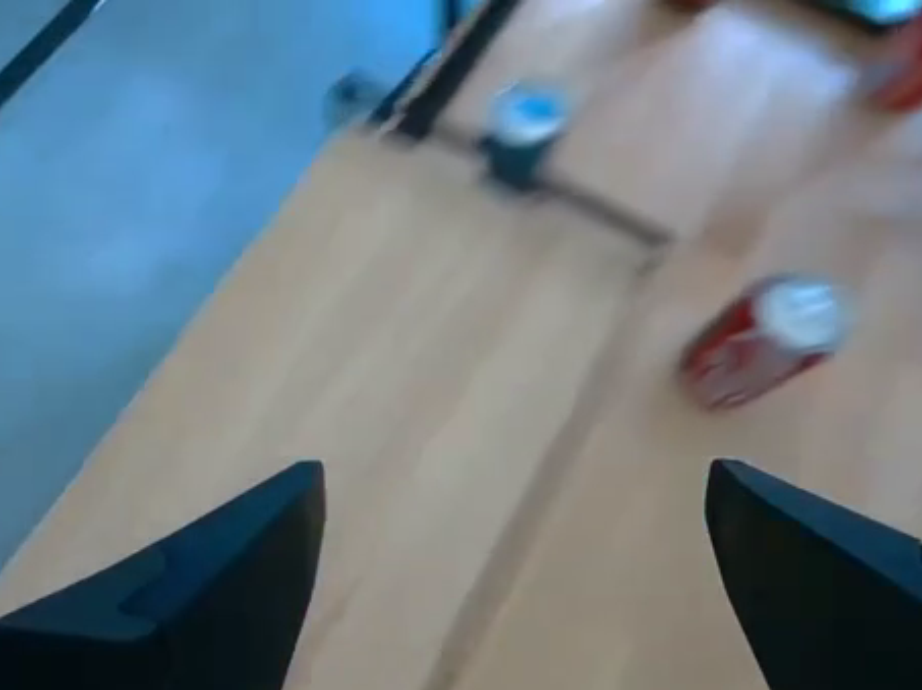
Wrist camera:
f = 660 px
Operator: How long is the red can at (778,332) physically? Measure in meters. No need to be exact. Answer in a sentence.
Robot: It measures roughly 0.12 meters.
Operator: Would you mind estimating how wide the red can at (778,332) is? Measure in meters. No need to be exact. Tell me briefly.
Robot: Around 0.06 meters, I'd say.
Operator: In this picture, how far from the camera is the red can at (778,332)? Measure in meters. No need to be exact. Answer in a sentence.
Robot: It's about 0.39 meters away.
